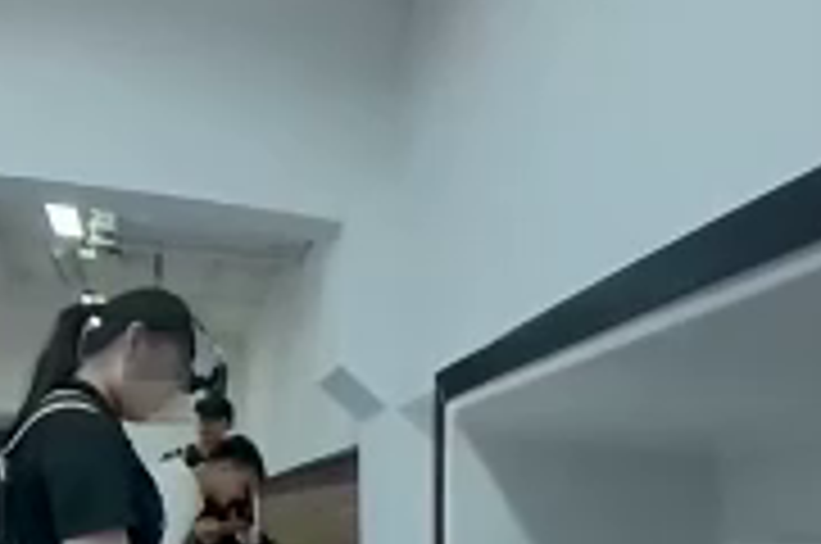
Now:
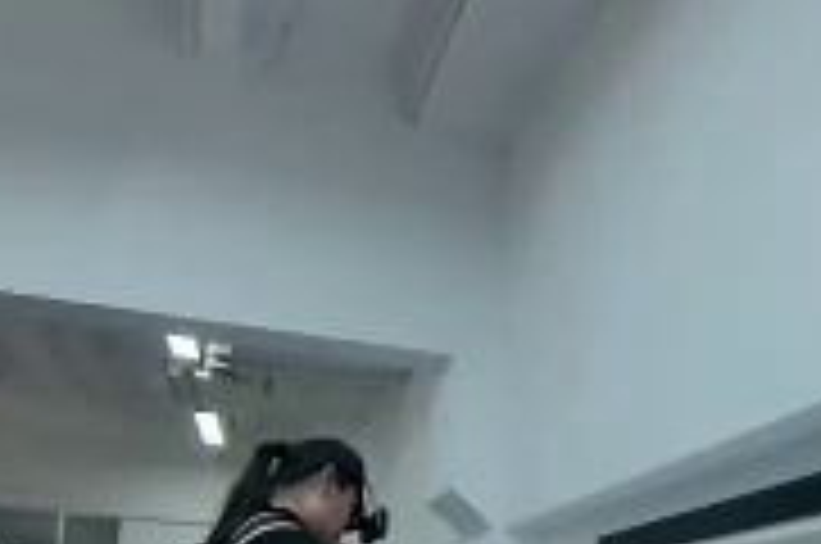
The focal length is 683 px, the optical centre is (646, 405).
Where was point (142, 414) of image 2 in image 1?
[30, 300]
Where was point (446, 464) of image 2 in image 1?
[337, 340]
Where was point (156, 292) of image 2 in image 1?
[31, 156]
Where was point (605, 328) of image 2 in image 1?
[506, 184]
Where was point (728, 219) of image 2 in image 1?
[643, 55]
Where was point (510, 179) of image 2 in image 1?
[415, 31]
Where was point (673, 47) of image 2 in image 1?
out of view
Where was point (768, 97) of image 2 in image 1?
out of view
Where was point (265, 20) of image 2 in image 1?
out of view
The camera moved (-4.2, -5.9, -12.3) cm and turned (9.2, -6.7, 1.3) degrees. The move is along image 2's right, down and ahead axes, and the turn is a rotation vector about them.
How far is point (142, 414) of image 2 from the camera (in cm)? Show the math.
In image 1: (30, 300)
Lens distortion: too large to triangulate
Depth by eye ≈ 427.6 cm
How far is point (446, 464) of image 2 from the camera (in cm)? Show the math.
In image 1: (337, 340)
Lens distortion: too large to triangulate
Depth by eye ≈ 226.8 cm
